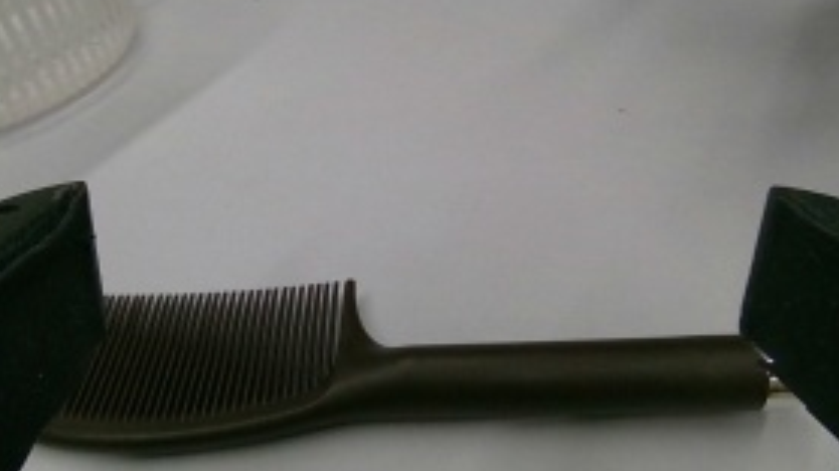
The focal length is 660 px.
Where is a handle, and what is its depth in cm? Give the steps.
Pixel: (686, 375)
Opposite edges: (550, 341), (553, 414)
Span in the image = √((553 − 550)² + (414 − 341)²) = 73 px
Real span ≈ 1.8 cm
Distance from the camera = focal length × real span ÷ span in the image = 660 × 1.8 ÷ 73 = 16.3 cm
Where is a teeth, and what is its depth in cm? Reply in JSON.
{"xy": [206, 354], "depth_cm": 19.0}
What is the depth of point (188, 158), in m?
0.255
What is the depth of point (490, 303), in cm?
20.0
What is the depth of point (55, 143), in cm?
26.6
